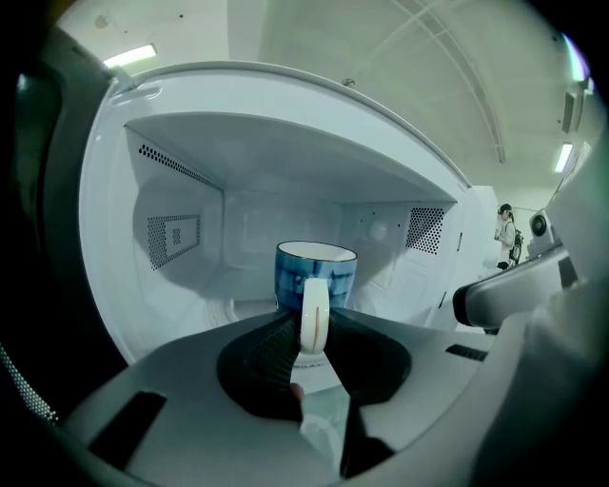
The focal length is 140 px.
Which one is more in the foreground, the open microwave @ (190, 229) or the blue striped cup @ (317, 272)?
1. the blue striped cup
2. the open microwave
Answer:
1. the blue striped cup
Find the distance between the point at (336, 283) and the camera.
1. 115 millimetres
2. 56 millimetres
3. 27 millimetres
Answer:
1. 115 millimetres
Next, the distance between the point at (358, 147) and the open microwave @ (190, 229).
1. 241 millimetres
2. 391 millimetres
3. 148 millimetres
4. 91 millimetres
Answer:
1. 241 millimetres
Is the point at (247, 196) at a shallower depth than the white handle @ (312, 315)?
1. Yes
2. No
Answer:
2. No
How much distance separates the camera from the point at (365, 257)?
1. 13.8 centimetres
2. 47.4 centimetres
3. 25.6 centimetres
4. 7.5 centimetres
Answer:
3. 25.6 centimetres
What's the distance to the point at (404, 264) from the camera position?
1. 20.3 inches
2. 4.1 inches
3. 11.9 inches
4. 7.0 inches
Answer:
4. 7.0 inches
